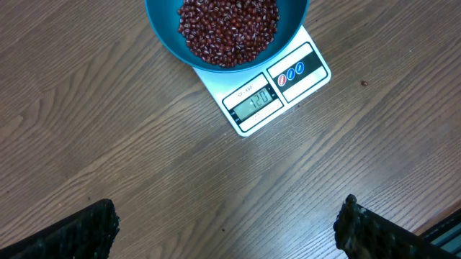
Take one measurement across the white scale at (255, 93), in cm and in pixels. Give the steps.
True size ≈ 15.4 cm
Opposite edges: (218, 104), (313, 41)
Size in pixels = √((313 − 218)² + (104 − 41)²) = 114 px
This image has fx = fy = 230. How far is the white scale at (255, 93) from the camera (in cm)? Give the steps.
Distance from the camera = focal length × true size / size in pixels = 230 × 15.4 / 114 = 31.1 cm
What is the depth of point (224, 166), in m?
0.345
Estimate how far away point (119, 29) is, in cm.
34.2
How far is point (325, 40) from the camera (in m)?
0.332
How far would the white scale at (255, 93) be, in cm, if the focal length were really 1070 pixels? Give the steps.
Distance from the camera = focal length × true size / size in pixels = 1070 × 15.4 / 114 = 144.5 cm
